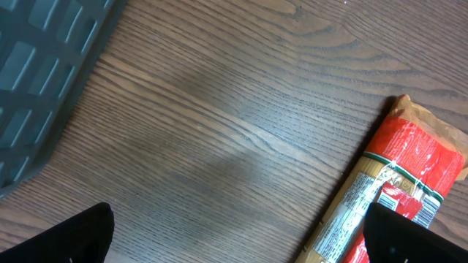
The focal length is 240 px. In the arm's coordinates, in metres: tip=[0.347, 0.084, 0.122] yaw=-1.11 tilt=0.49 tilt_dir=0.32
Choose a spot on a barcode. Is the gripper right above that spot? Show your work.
Barcode: pixel (390, 201)
Spot straight below the gripper: (223, 171)
Gap right in the picture ~ 0.138 m
Gap up in the picture ~ -0.021 m
Picture right, in the arm's axes = (cos(yaw), sin(yaw)) = (cos(-1.11), sin(-1.11)) = (0.445, -0.896)
Picture up, in the arm's axes = (-sin(yaw), cos(yaw)) = (0.896, 0.445)
Move = gap right * picture right + gap up * picture up = 0.138 * (0.445, -0.896) + (-0.021) * (0.896, 0.445) = (0.043, -0.133) m
New position = tip + move = (0.347, 0.084) + (0.043, -0.133) = (0.390, -0.049) m
Length of the move = sqrt(0.043**2 + (-0.133)**2) = 0.140 m
Lined up (within 0.02 m)? 0.140 >= 0.02, so no
